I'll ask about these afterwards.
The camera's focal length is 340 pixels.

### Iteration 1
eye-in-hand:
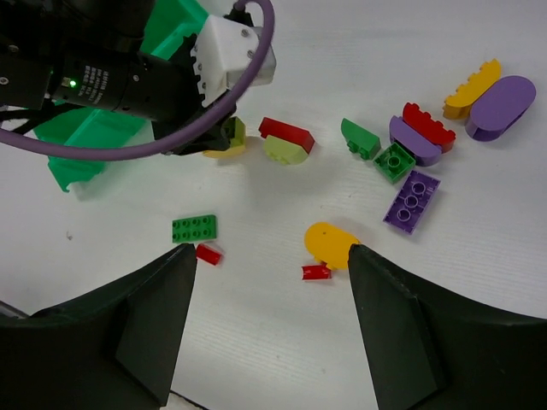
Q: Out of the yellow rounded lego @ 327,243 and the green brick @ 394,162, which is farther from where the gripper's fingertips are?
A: The green brick.

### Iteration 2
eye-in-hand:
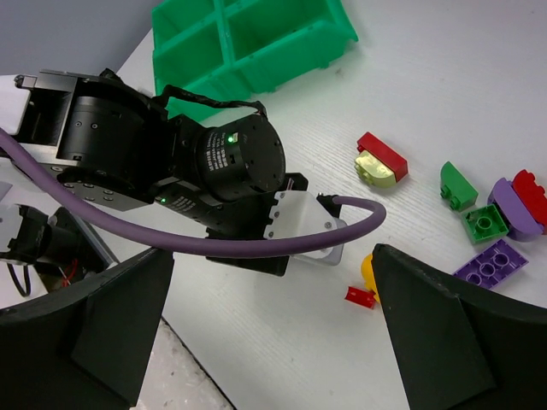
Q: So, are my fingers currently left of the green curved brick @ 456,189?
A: Yes.
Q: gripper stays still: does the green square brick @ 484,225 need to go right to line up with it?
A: No.
